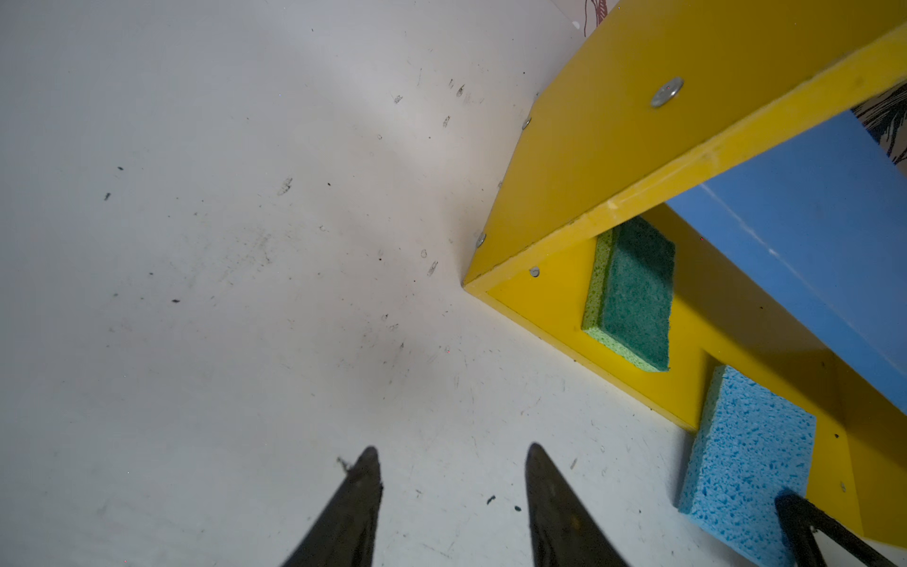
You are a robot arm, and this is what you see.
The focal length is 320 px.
Query: Does dragging the green sponge at (x=631, y=286) rightward take it away from the middle of the image?
Result: Yes
Query: Which direction, right or left, do you sweep the blue sponge at (x=751, y=459) to get it closer to the gripper, as the camera sees it?
Result: Left
Query: Is the green sponge at (x=631, y=286) lost if only the right half of the frame is kept?
Result: No
